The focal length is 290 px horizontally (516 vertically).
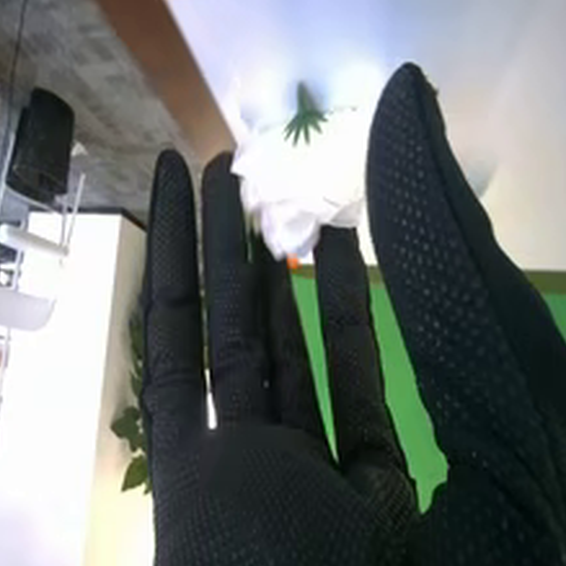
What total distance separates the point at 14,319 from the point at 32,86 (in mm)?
1245

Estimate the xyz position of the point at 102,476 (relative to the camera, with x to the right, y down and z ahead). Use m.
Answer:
(-1.588, 0.957, 2.555)

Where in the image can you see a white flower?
[293, 189]

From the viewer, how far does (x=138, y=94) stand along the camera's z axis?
163.8 cm

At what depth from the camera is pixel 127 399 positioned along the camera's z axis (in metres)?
2.812

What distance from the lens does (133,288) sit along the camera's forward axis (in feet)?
9.470

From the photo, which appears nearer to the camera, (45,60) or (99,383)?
(45,60)

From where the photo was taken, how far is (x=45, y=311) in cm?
247.0

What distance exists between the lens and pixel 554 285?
0.815 ft

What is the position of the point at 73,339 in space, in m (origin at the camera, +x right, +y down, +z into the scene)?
(-1.933, 0.295, 2.689)

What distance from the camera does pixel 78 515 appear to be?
245.9 cm

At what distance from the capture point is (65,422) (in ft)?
8.498

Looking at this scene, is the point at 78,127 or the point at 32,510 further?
the point at 32,510

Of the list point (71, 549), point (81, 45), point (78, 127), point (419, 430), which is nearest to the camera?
point (419, 430)

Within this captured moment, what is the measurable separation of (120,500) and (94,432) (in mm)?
462

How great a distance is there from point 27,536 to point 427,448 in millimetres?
3196

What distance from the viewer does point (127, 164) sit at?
218.7 centimetres

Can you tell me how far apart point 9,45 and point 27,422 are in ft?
6.681
